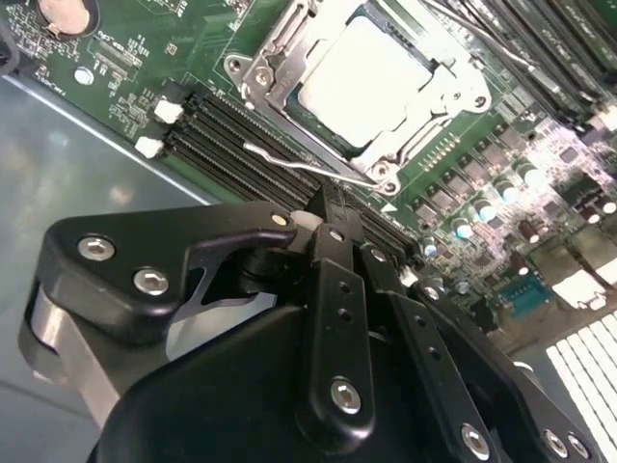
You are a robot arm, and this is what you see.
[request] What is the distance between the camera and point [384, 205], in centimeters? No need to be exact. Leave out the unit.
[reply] 20
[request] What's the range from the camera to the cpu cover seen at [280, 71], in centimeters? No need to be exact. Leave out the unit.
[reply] 16
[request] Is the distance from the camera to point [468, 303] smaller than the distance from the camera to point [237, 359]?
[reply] no
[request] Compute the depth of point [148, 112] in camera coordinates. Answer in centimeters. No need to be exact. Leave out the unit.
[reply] 18
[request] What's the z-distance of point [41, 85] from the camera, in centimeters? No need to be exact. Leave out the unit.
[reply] 17
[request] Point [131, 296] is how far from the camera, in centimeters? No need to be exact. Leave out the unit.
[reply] 7
